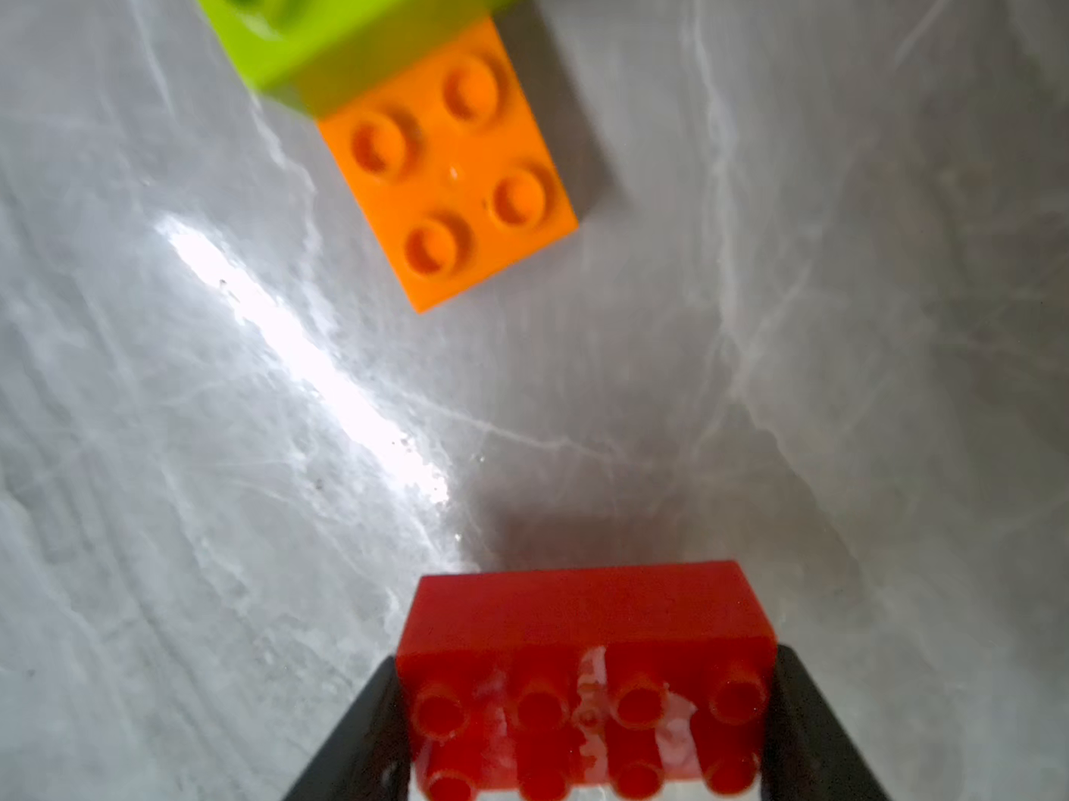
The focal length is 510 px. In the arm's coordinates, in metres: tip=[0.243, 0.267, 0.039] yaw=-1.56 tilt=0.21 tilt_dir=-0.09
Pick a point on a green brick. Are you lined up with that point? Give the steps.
Green brick: pixel (325, 14)
Where the gripper would land: (554, 687)
Gap right in the image ≈ -0.029 m
Gap up in the image ≈ 0.098 m
Image right, in the arm's axes = (cos(yaw), sin(yaw)) = (cos(-1.56), sin(-1.56)) = (0.011, -1.000)
Image up, in the arm's axes = (-sin(yaw), cos(yaw)) = (1.000, 0.011)
Move = gap right * image right + gap up * image up = -0.029 * (0.011, -1.000) + 0.098 * (1.000, 0.011) = (0.098, 0.030) m
Goal = tip + move = (0.243, 0.267) + (0.098, 0.030) = (0.341, 0.297) m
Distance to move = sqrt(0.098^2 + 0.030^2) = 0.102 m
Lined up (within 0.02 m)? 0.102 >= 0.02, so no
